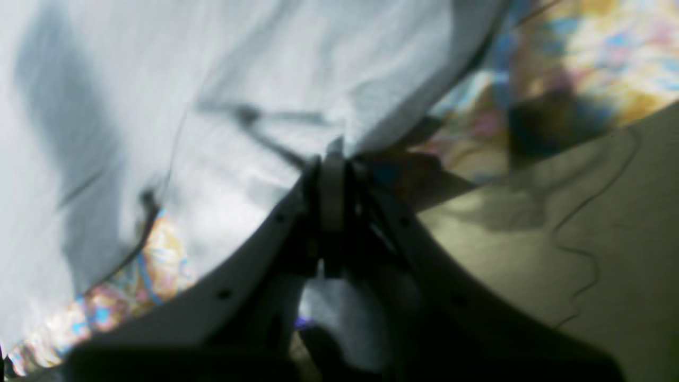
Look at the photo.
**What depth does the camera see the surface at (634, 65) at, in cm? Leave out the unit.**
11

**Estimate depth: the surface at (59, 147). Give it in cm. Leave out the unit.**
20

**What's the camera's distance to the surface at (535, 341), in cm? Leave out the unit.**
5

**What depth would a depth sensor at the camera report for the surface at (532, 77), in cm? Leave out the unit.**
12

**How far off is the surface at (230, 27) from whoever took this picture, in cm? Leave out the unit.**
14

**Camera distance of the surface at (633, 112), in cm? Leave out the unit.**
12

